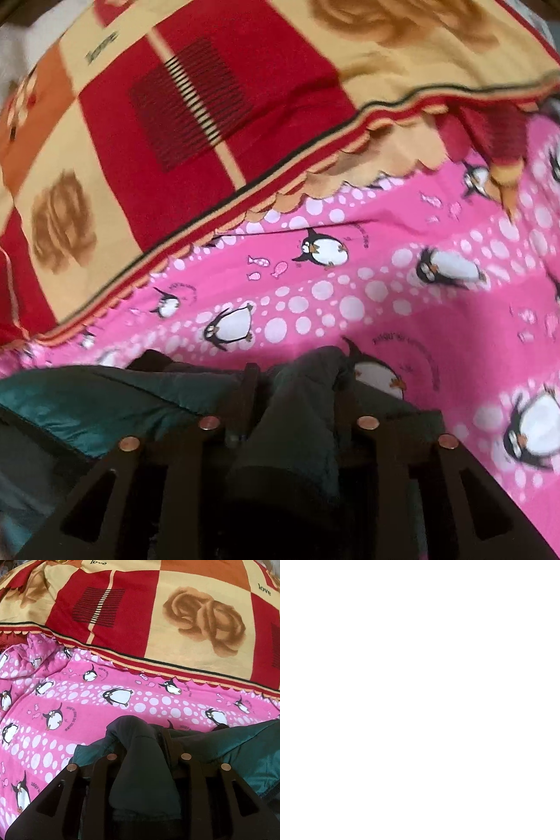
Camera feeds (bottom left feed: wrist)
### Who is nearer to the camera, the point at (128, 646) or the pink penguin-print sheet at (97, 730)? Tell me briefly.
The pink penguin-print sheet at (97, 730), it seems.

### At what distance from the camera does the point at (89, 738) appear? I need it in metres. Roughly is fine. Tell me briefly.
Depth: 0.16 m.

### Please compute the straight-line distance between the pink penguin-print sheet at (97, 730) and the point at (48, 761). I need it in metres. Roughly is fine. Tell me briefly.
Around 0.08 m, point to point.

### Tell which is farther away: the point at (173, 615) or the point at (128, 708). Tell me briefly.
Looks like the point at (173, 615).

